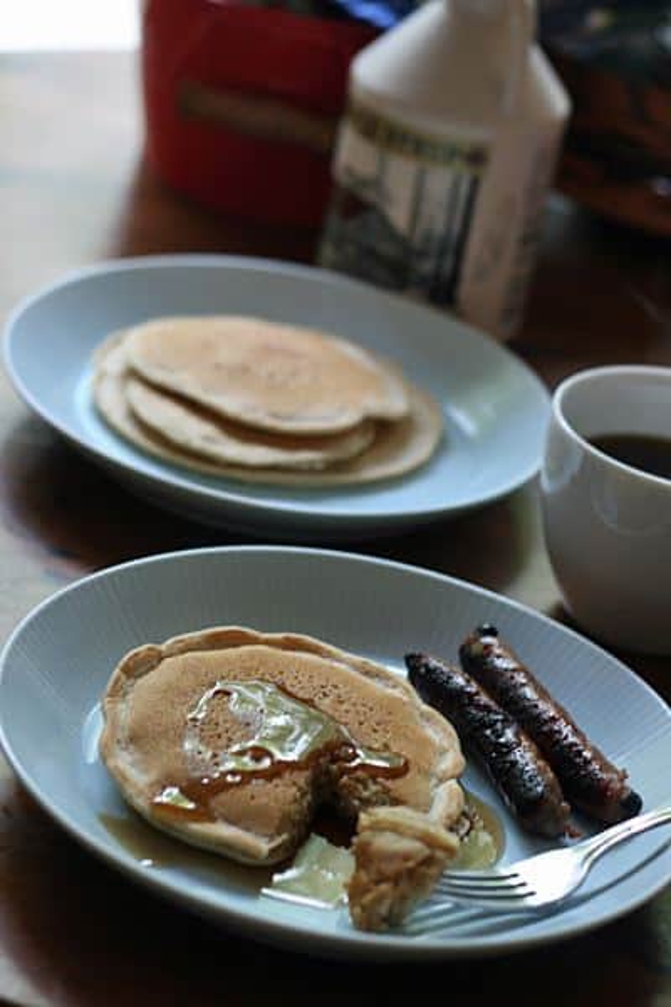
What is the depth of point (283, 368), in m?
0.975
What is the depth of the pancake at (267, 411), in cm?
94.7
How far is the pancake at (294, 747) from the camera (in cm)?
74.8
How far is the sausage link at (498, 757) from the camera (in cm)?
77.5
